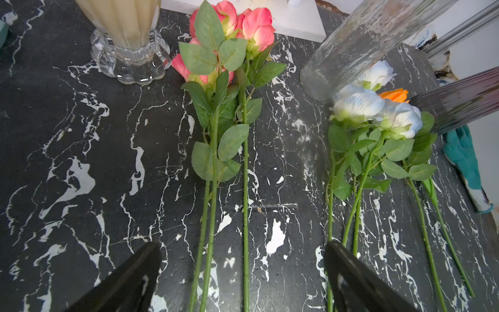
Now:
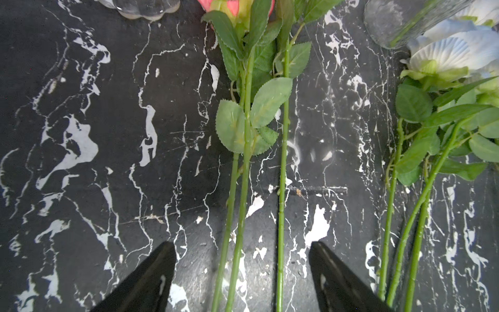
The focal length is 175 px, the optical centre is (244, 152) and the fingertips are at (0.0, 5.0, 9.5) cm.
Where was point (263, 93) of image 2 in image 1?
[227, 136]
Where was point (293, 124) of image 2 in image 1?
[252, 157]
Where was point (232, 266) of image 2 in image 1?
[205, 274]
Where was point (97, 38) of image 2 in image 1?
[100, 98]
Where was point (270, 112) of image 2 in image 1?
[233, 149]
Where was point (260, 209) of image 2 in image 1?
[228, 225]
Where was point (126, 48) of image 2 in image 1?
[122, 105]
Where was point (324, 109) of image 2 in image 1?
[275, 144]
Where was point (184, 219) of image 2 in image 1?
[165, 237]
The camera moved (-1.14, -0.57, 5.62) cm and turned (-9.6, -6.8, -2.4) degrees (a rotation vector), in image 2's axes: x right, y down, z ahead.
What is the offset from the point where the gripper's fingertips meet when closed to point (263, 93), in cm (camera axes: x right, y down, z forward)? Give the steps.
Match in image 1: (227, 136)
Lens distortion: small
Corrected for the turn = (227, 136) rotated by (9.6, 6.8, 2.4) degrees = (249, 106)
Shift in x = 249 − 263 = -14 px
Pixels from centre = 249 − 244 = 5 px
Depth = (focal length × move right − pixels from centre × move ahead) ÷ shift = (175 × (-1.14) − 5 × 5.62) ÷ (-14) = (-199.5 − 28.1) ÷ (-14) = -227.6 ÷ (-14) = 16.3 cm
Right of the camera ≈ 1.8 cm
Down from the camera ≈ -5.1 cm
Offset = (right, down, depth) − fingertips = (1.8, -5.1, 16.3) − (0.0, 5.0, 9.5) = (1.8, -10.1, 6.8) cm
Between the fingers? no
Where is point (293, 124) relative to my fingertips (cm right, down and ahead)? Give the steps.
Match in image 1: (252, 157)
Lens distortion: small
Corrected for the turn = (252, 157) rotated by (9.6, 6.8, 2.4) degrees = (274, 128)
Shift in x = 274 − 293 = -19 px
Pixels from centre = 274 − 244 = 30 px
Depth = (focal length × move right − pixels from centre × move ahead) ÷ shift = (175 × (-1.14) − 30 × 5.62) ÷ (-19) = (-199.5 − 168.6) ÷ (-19) = -368.1 ÷ (-19) = 19.4 cm
Right of the camera ≈ 5.4 cm
Down from the camera ≈ -2.9 cm
Offset = (right, down, depth) − fingertips = (5.4, -2.9, 19.4) − (0.0, 5.0, 9.5) = (5.4, -7.9, 9.9) cm
Between the fingers? no
